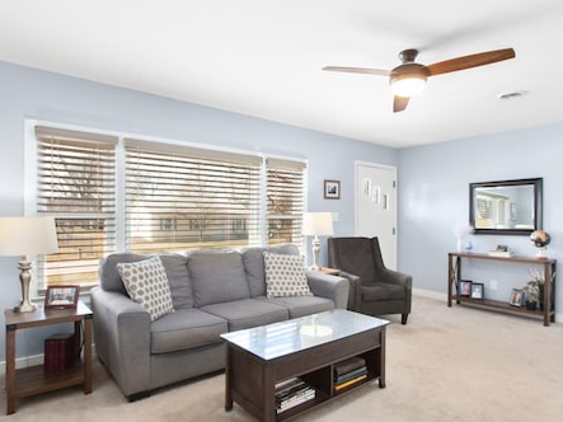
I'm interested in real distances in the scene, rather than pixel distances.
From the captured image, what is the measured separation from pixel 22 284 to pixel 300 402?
2.07 metres

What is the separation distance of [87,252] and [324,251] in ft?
9.28

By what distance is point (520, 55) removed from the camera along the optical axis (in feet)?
8.63

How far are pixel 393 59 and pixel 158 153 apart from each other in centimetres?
224

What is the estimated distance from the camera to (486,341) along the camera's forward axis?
3.54 m

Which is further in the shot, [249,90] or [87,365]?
[249,90]

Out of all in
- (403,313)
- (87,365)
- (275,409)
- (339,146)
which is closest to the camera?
(275,409)

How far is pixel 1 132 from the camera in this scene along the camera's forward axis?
2.86m

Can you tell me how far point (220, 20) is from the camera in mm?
2282

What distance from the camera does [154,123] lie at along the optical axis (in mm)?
3574

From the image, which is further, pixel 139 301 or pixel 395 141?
pixel 395 141

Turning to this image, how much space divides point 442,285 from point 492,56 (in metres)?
4.04

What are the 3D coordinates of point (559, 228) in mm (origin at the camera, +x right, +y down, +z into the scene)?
(3330, 210, 4280)

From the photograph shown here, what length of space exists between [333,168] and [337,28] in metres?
2.83

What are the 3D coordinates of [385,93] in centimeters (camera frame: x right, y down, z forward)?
(98, -109, 345)

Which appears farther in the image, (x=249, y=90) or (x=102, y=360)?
(x=249, y=90)

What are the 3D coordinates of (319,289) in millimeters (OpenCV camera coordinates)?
(392, 798, 3669)

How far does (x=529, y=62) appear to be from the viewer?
2749 millimetres

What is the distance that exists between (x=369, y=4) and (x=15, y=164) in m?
2.78

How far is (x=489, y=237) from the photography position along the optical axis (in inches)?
194

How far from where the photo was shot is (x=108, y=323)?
2.56 meters

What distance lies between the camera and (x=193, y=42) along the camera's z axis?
8.41ft

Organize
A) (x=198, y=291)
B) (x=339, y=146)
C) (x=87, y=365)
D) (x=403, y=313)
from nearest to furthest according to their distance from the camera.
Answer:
(x=87, y=365) < (x=198, y=291) < (x=403, y=313) < (x=339, y=146)
